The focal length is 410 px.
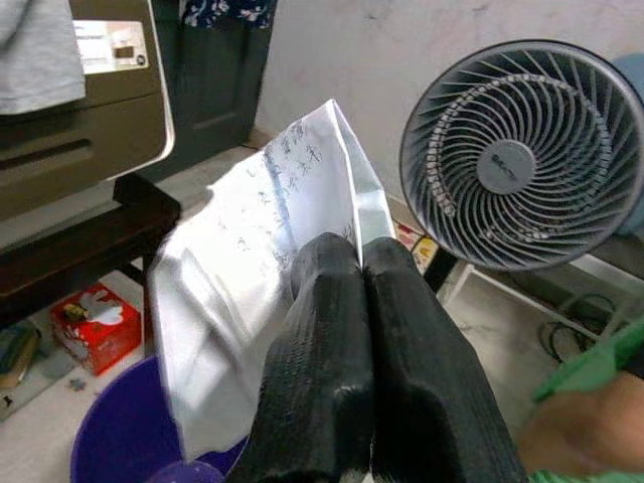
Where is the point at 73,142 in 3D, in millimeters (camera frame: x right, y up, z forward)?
(-264, 101, 430)

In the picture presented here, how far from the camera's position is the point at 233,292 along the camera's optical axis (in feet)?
0.387

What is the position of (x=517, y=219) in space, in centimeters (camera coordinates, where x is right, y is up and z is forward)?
(23.4, 2.1, 48.3)

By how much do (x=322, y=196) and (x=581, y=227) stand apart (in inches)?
17.20

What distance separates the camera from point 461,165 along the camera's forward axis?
499mm

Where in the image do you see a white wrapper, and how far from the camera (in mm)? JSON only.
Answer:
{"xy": [257, 303], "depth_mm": 118}

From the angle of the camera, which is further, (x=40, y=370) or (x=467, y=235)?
(x=40, y=370)

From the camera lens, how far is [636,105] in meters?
0.410

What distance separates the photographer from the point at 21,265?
489 millimetres

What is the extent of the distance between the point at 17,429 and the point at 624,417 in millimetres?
1000

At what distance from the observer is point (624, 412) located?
55.1 cm

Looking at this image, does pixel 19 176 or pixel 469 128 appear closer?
pixel 19 176

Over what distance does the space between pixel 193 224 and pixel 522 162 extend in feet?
1.432

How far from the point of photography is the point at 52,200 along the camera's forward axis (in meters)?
0.430

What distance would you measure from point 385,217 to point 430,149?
1.381 feet

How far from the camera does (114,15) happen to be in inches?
17.09

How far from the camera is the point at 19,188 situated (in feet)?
1.287

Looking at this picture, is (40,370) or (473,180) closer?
(473,180)
